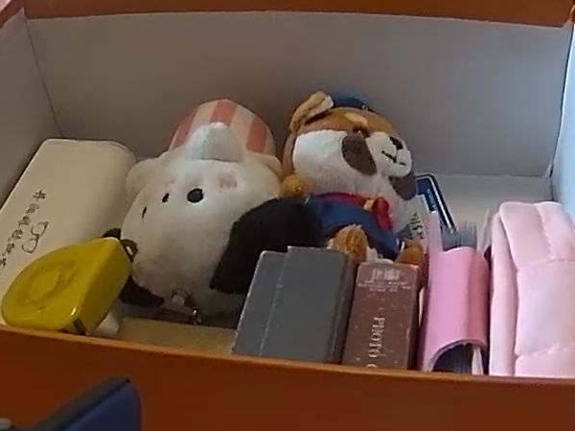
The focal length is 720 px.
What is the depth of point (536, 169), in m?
0.394
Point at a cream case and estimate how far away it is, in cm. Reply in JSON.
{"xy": [41, 222], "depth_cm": 34.0}
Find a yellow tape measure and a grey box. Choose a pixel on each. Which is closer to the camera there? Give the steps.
Yellow tape measure: pixel (60, 289), depth ≈ 27.4 cm
Grey box: pixel (295, 308), depth ≈ 24.2 cm
Compare the depths: 24.2 < 27.4
Closer to the camera: grey box
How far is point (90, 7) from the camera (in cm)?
34.9
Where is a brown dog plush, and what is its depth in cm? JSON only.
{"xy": [353, 165], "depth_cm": 32.3}
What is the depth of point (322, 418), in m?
0.191
